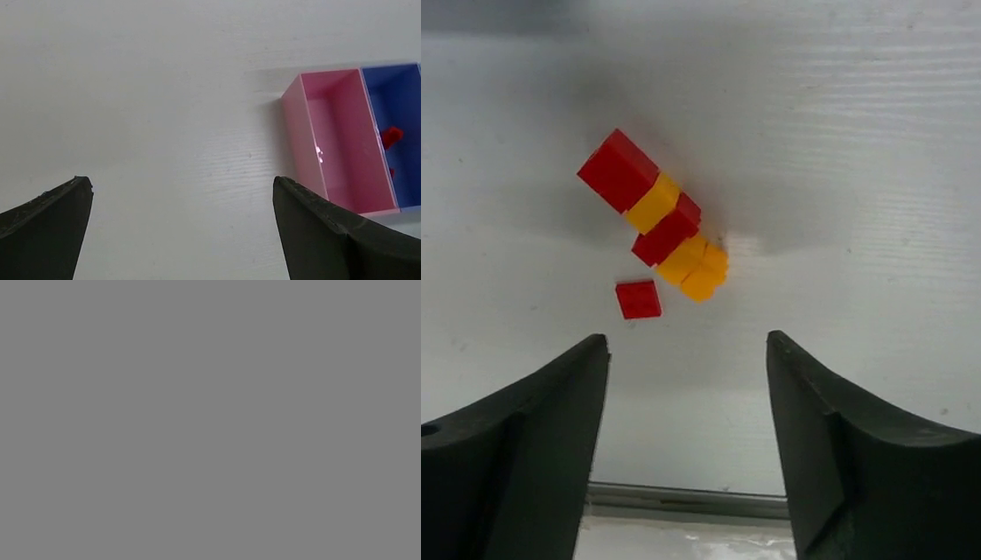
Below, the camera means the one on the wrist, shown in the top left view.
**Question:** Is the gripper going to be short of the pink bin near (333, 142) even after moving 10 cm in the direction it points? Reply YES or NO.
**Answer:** YES

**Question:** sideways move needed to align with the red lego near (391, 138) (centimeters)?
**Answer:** right 25.2 cm

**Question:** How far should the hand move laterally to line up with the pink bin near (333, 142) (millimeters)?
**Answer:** right 186 mm

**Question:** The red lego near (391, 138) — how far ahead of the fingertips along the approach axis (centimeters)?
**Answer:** approx. 19.4 cm

